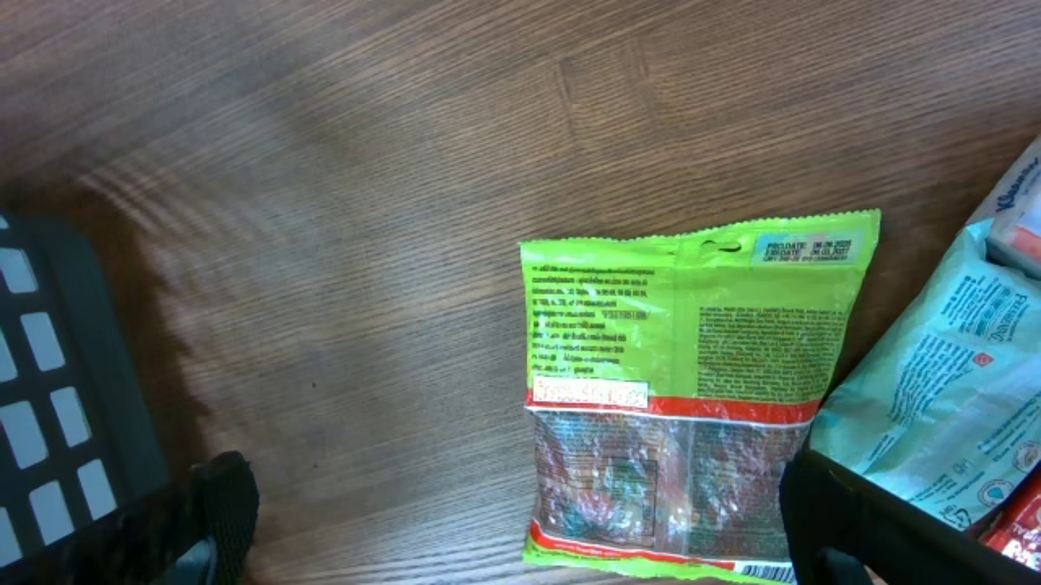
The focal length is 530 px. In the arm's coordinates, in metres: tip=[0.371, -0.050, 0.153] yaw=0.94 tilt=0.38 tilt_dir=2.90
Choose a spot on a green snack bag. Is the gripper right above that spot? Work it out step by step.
Green snack bag: at (688, 324)
Spot straight below the gripper: (567, 341)
Gap right in the image ≈ 0.050 m
Gap up in the image ≈ 0.009 m
Image right, in the arm's axes = (cos(yaw), sin(yaw)) = (cos(0.94), sin(0.94)) = (0.590, 0.808)
Image up, in the arm's axes = (-sin(yaw), cos(yaw)) = (-0.808, 0.590)
Move = gap right × image right + gap up × image up = 0.050 × (0.590, 0.808) + 0.009 × (-0.808, 0.590) = (0.022, 0.046) m
New position = tip + move = (0.371, -0.050) + (0.022, 0.046) = (0.393, -0.004) m
Distance to move = √(0.022² + 0.046²) = 0.051 m
Lined up (within 0.02 m)? 0.051 ≥ 0.02, so no
